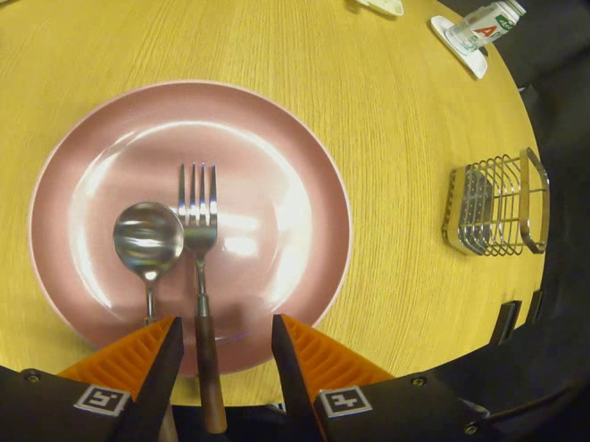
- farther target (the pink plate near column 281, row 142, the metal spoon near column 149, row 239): the pink plate
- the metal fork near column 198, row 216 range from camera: 7.1 inches
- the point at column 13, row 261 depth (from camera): 5.0 inches
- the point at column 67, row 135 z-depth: 5.0 inches
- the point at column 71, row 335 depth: 5.6 inches
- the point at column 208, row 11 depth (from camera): 8.2 inches
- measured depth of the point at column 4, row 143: 5.0 inches
